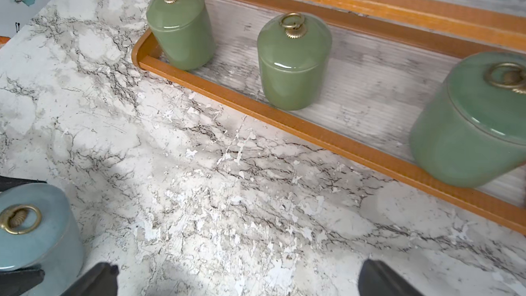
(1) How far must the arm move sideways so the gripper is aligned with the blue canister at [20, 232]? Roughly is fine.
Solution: 19 centimetres left or so.
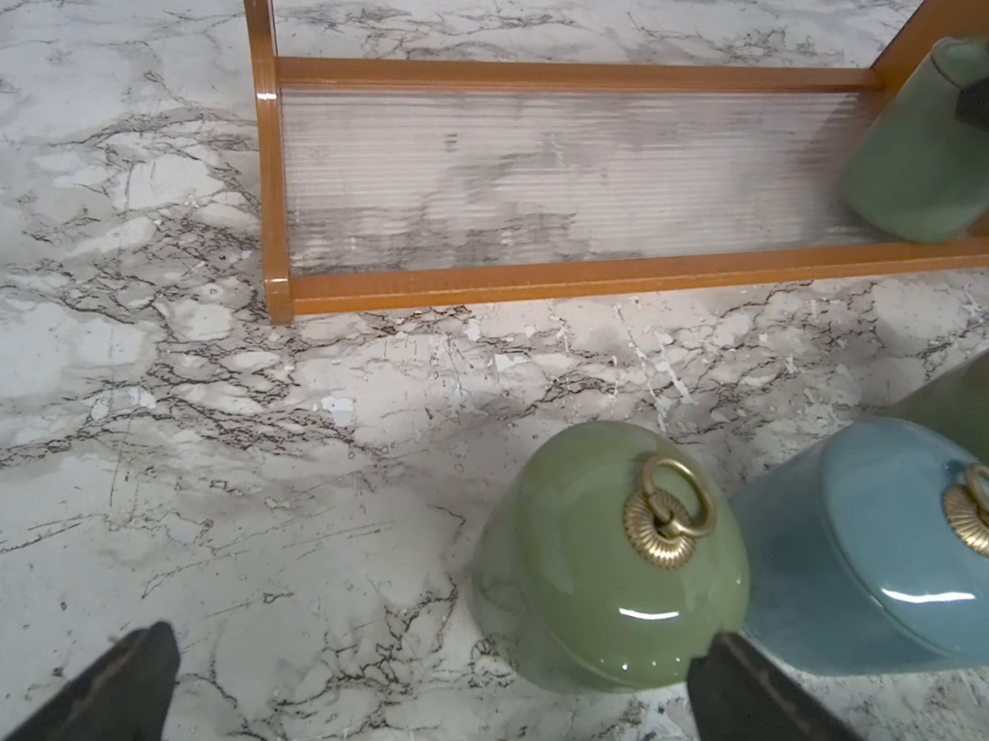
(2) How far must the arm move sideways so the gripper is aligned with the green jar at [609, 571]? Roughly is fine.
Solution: 5 centimetres right or so.
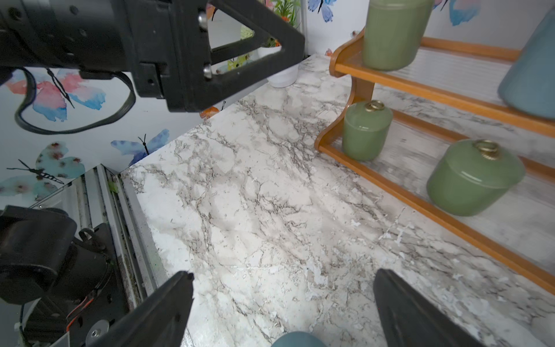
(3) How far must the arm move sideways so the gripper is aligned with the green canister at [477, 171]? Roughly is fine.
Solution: 23 centimetres right or so.
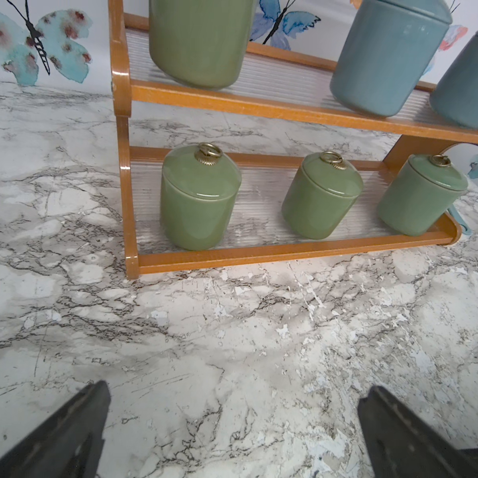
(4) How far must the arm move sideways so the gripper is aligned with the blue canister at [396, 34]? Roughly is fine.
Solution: 13 centimetres right or so.
